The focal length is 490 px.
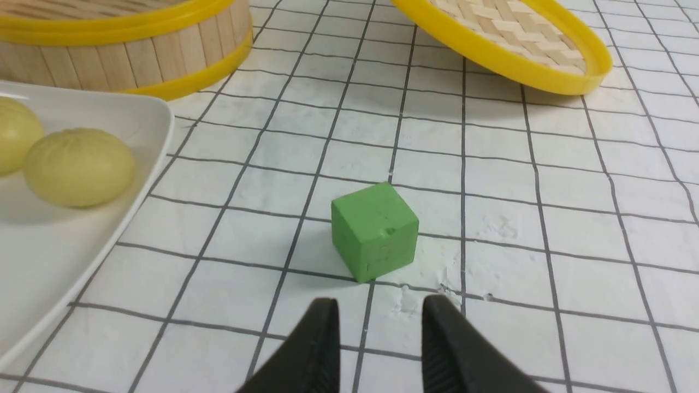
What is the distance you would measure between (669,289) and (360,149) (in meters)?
0.202

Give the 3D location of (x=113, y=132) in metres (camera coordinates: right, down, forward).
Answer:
(-0.166, -0.049, 0.335)

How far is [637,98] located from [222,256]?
34.5 centimetres

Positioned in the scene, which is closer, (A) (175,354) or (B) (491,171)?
(A) (175,354)

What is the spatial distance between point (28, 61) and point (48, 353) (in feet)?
0.725

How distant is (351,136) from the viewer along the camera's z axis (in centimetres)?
35.6

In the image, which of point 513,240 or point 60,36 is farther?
point 60,36

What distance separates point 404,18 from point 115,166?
0.327m

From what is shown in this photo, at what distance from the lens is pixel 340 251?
277 millimetres

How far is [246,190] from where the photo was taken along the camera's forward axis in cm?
31.5

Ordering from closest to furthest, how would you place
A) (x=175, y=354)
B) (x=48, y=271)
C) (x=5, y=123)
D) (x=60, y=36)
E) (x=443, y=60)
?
(x=175, y=354) → (x=48, y=271) → (x=5, y=123) → (x=60, y=36) → (x=443, y=60)

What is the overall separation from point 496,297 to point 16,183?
0.953 feet

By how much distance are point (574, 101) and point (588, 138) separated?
0.049 metres

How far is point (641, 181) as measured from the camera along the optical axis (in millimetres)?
329

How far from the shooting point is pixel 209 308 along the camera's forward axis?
254 millimetres

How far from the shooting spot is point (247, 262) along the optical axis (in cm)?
27.5

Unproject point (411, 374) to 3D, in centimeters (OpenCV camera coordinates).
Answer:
(2.4, 7.9, 23.1)

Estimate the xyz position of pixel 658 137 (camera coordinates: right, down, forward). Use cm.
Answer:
(21.8, -5.0, 36.4)

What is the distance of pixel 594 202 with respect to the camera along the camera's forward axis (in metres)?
0.314

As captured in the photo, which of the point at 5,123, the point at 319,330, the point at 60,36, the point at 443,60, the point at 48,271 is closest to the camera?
the point at 319,330

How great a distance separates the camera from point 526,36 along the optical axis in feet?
1.483

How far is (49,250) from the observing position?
269mm

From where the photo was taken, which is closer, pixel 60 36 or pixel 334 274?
pixel 334 274
